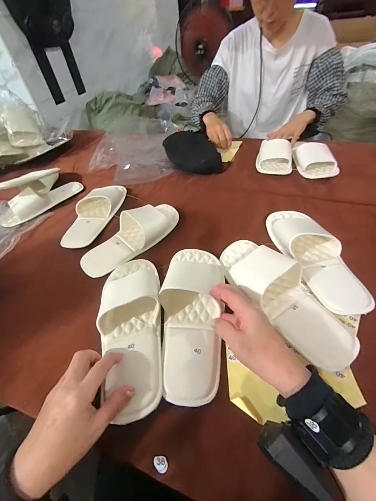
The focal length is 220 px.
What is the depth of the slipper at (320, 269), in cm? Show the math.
Opposite edges: (281, 211), (364, 314)
True span across the line of sight ≈ 25.7 cm
Span in the image = √((364 − 281)² + (314 − 211)²) = 132 px
Depth = focal length × true span ÷ span in the image = 220 × 25.7 ÷ 132 = 42.8 cm
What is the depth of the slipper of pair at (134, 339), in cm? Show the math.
Opposite edges: (127, 262), (130, 422)
True span across the line of sight ≈ 26.0 cm
Span in the image = √((130 − 127)² + (422 − 262)²) = 160 px
Depth = focal length × true span ÷ span in the image = 220 × 26.0 ÷ 160 = 35.8 cm
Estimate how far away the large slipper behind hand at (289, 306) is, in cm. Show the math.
Opposite edges: (233, 242), (351, 364)
True span across the line of sight ≈ 28.4 cm
Span in the image = √((351 − 233)² + (364 − 242)²) = 170 px
Depth = focal length × true span ÷ span in the image = 220 × 28.4 ÷ 170 = 36.8 cm
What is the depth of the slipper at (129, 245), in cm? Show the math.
Opposite edges: (81, 268), (173, 207)
True span across the line of sight ≈ 25.1 cm
Span in the image = √((173 − 81)² + (268 − 207)²) = 110 px
Depth = focal length × true span ÷ span in the image = 220 × 25.1 ÷ 110 = 50.2 cm
